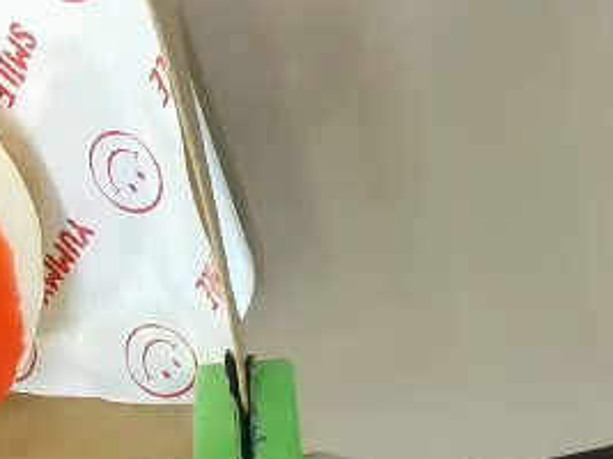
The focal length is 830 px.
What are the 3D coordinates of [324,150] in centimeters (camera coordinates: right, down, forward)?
(0.9, -3.8, 39.9)

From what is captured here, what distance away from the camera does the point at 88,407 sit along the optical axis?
19.4 centimetres

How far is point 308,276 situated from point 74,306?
254 mm

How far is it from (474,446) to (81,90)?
0.37m

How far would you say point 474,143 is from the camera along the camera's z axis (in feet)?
1.28

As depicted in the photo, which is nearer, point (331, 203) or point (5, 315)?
point (5, 315)

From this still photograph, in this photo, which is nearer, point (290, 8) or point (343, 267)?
point (290, 8)

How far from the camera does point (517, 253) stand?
1.349 feet

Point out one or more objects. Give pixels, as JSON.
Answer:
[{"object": "brown cardboard tray", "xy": [132, 26]}]

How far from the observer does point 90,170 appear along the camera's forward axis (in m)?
0.17

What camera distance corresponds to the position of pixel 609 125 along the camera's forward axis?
1.240 ft

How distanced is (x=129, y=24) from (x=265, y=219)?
27.0 centimetres

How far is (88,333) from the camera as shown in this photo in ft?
0.61

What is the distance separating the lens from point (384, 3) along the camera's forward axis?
36.5 centimetres

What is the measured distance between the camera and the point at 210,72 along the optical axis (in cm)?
38.8

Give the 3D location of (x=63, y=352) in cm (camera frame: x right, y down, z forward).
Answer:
(-5.7, 3.0, 19.0)

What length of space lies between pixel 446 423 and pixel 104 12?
1.194 ft
